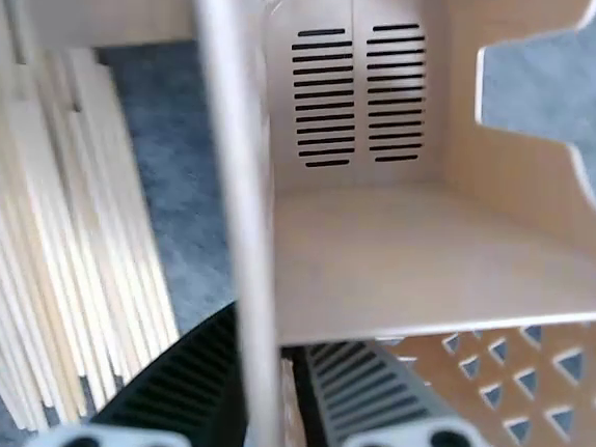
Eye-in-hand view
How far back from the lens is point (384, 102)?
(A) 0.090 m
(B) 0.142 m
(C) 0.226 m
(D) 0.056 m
C
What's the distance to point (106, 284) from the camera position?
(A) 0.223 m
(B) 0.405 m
A
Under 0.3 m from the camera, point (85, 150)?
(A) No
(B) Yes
B
